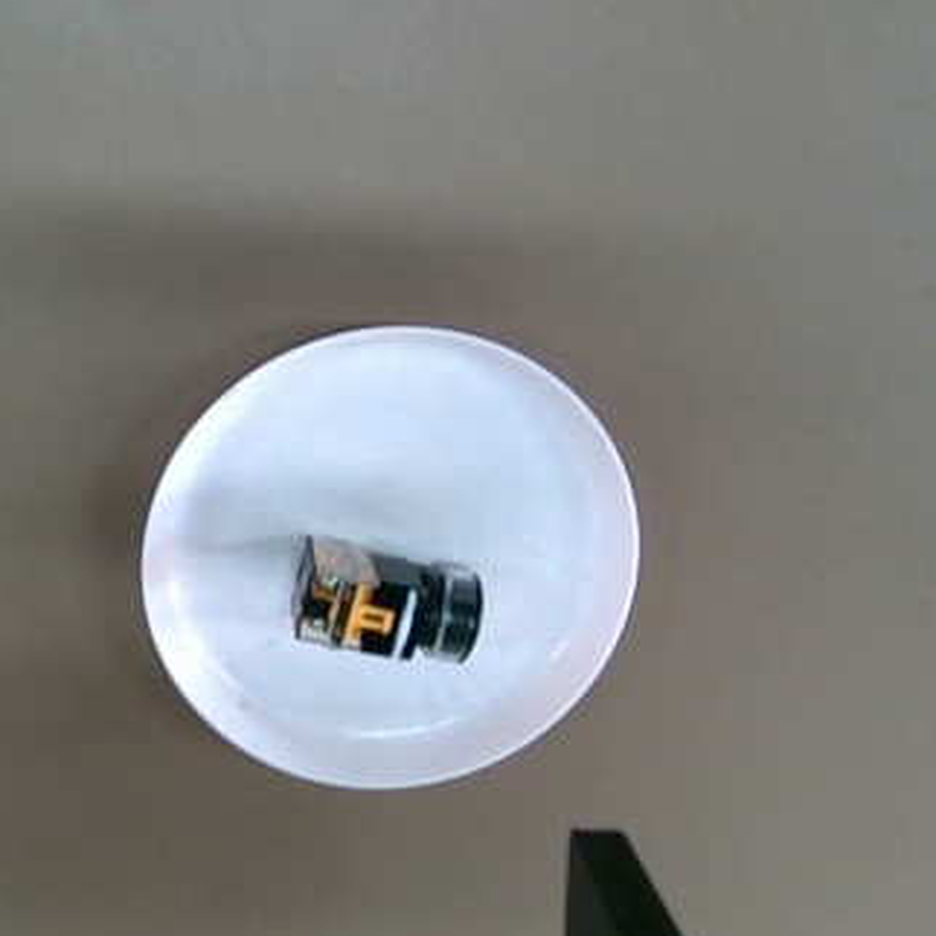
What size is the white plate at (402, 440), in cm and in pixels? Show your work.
True size: about 18.4 cm
Opposite edges: (143, 558), (638, 558)
Size in the image = 638 - 143 = 495 px
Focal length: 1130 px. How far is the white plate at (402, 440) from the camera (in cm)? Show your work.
Depth = focal length * true size / size in the image = 1130 * 18.4 / 495 = 42.0 cm
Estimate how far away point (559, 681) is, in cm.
44.0
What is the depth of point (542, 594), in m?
0.44
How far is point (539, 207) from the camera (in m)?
0.40
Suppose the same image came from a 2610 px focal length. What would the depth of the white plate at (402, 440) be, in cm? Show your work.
Depth = focal length * true size / size in the image = 2610 * 18.4 / 495 = 97.0 cm
